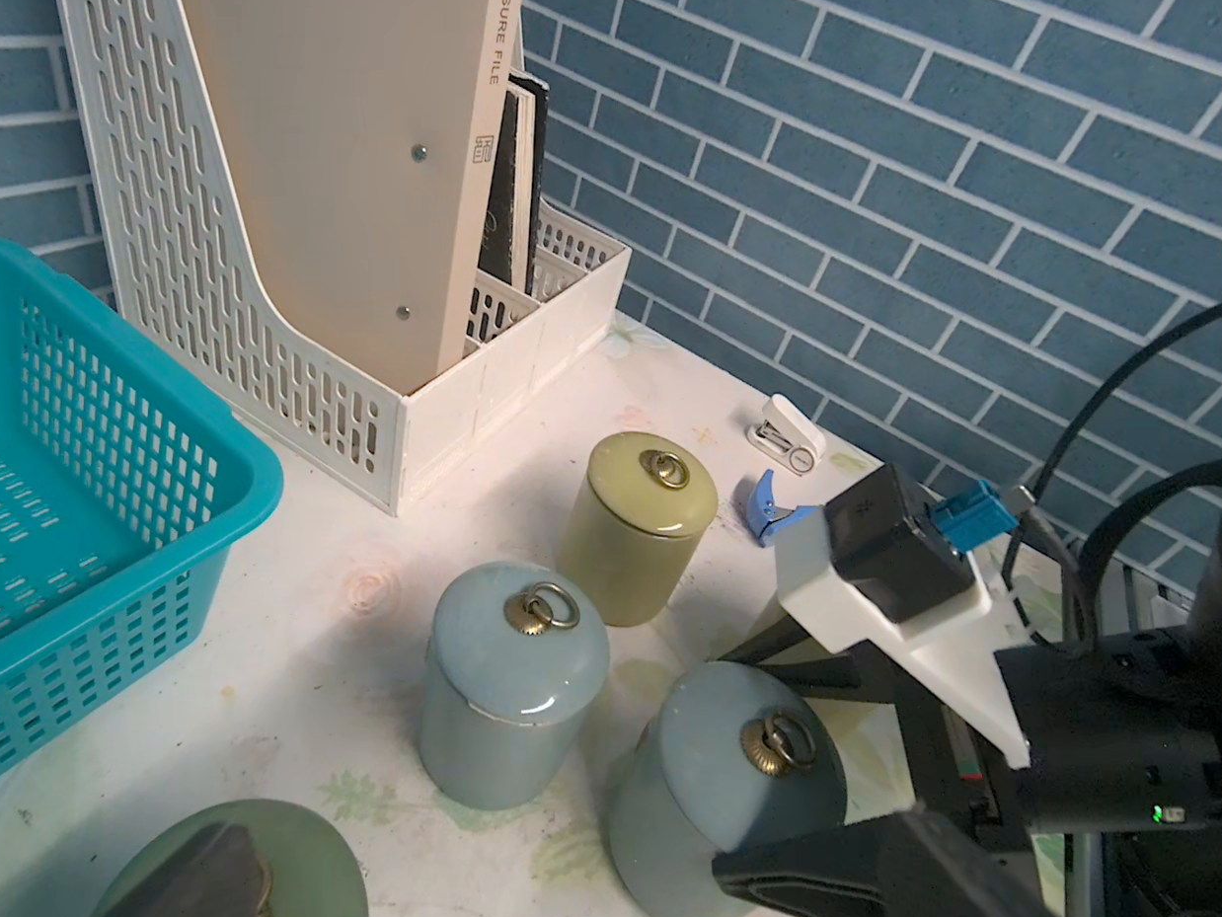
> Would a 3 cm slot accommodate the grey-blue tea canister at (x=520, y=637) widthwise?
No.
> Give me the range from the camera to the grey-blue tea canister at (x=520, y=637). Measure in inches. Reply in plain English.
From where the picture was taken, the grey-blue tea canister at (x=520, y=637) is about 11.1 in away.
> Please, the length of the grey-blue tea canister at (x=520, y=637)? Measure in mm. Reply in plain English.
The maximum extent of the grey-blue tea canister at (x=520, y=637) is roughly 110 mm.
